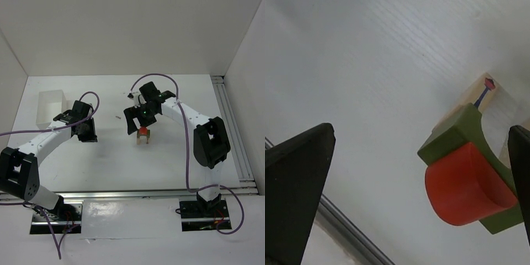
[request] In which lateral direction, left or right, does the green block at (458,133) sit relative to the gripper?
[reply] right
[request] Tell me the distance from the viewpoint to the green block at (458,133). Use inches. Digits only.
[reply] 5.7
